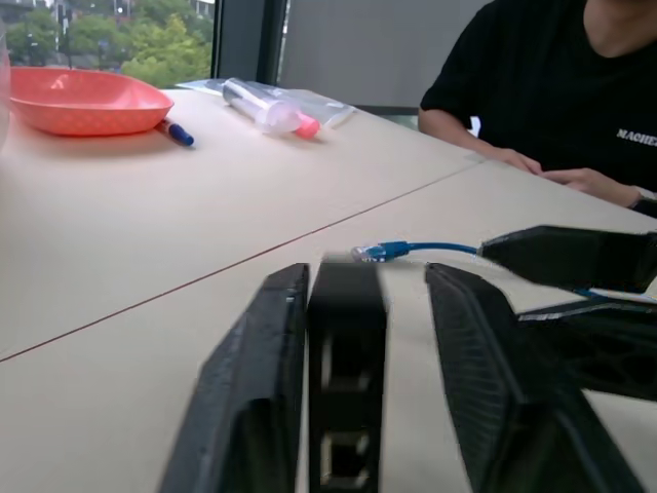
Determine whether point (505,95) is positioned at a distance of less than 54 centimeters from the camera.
No
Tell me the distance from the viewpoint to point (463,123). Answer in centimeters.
78.5 centimeters
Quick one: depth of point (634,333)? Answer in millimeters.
100 millimeters
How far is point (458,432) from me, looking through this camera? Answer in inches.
3.0 inches
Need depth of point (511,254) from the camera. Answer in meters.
0.178 meters
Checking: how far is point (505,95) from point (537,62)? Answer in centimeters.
7.0 centimeters
